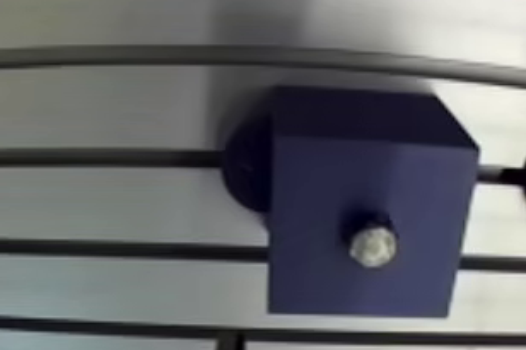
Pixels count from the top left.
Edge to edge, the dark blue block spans 7.3 cm.
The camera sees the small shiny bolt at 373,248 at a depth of 23.6 cm.
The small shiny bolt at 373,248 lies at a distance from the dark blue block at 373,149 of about 3.6 cm.
